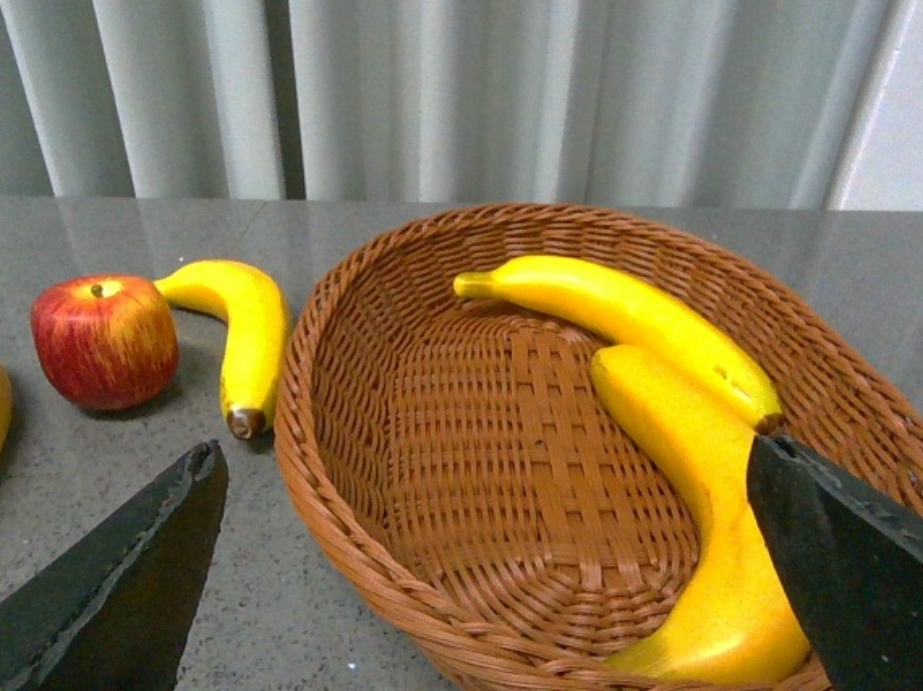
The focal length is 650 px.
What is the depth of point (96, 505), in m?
0.298
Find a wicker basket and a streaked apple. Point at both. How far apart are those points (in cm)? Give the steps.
Wicker basket: pixel (459, 473), depth ≈ 29.9 cm
Streaked apple: pixel (102, 327), depth ≈ 32.5 cm
Offset across the image ≈ 19.1 cm
Depth offset = 32.5 - 29.9 = 2.6 cm
Straight-line distance = √(offset across the image² + depth offset²) = √(19.1² + 2.6²) = 19.3 cm
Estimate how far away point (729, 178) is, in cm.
64.9
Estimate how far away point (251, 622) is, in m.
0.248
